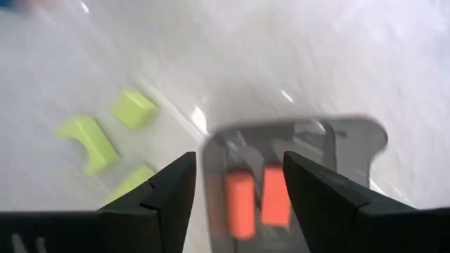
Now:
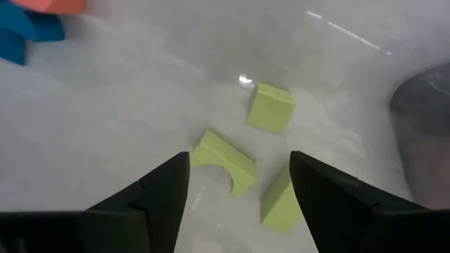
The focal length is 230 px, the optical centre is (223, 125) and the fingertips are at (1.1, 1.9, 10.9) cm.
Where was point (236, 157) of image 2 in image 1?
[99, 141]
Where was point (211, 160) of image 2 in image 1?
[75, 134]
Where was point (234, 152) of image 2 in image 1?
[100, 136]
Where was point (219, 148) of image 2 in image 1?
[88, 128]
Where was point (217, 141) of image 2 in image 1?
[89, 123]
